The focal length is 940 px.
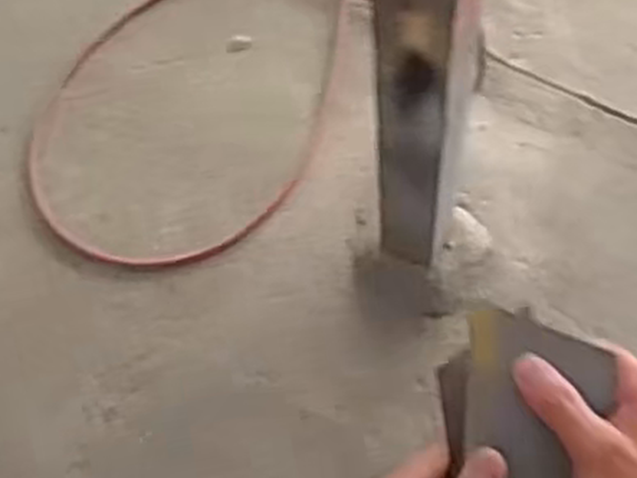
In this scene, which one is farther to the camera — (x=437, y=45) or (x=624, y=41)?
(x=624, y=41)

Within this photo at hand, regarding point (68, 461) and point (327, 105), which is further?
point (327, 105)

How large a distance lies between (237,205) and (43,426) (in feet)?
1.624

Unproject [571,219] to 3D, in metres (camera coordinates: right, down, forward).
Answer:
(0.445, -0.034, 1.613)

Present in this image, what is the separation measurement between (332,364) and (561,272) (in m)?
0.424

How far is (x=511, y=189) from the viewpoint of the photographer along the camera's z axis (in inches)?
65.92

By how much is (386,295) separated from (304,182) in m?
0.270

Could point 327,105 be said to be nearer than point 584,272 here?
No

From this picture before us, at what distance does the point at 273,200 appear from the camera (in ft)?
5.477

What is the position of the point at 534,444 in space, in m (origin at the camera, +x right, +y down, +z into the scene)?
(0.105, 0.100, 0.447)

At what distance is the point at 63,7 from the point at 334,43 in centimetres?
55.9

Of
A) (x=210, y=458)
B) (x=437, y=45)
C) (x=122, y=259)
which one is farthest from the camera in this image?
(x=122, y=259)

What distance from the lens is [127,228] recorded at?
5.499 ft

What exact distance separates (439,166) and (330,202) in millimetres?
439

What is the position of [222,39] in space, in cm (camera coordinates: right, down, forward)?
(-17.9, -37.6, 180.2)

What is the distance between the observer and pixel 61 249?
169.5 centimetres

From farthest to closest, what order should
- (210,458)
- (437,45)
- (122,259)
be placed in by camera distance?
(122,259) > (210,458) > (437,45)

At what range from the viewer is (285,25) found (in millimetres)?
1780

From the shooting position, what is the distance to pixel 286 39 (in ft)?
5.817

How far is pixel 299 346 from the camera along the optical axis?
1.609 m

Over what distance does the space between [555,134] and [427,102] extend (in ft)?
2.002

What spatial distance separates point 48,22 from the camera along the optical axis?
188.2 cm

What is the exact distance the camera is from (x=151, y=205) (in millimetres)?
1690
